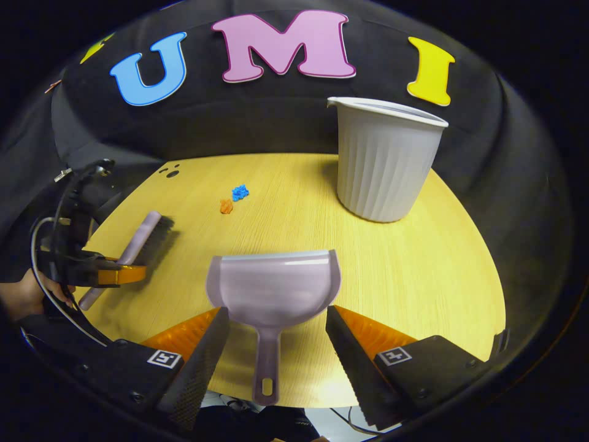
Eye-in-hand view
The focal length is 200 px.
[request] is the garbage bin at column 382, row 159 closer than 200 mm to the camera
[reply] No
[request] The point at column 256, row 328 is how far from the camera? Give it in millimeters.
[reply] The depth is 225 mm.
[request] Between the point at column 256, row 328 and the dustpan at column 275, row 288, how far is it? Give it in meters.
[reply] About 0.073 m.
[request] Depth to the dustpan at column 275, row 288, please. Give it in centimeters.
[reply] Estimated at 27.1 cm.
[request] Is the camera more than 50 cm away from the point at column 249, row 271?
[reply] No
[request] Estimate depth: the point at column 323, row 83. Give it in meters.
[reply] Around 0.402 m.
